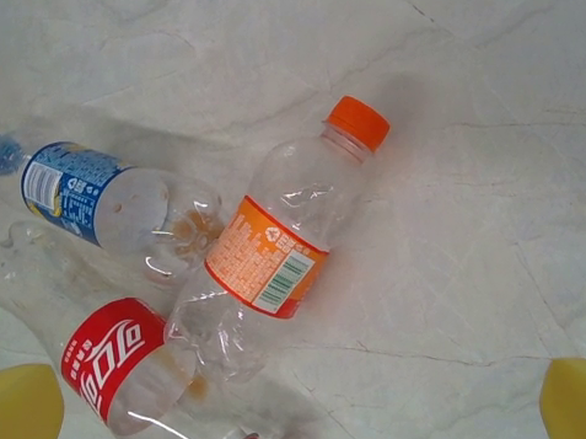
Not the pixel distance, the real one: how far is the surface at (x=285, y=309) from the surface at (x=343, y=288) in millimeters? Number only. 41
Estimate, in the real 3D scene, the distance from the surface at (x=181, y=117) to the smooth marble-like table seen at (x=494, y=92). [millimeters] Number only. 206
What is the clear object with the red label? A plastic Coca-Cola bottle
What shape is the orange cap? A short cylinder
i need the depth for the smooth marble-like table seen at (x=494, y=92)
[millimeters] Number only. 248
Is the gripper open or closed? The gripper is open.
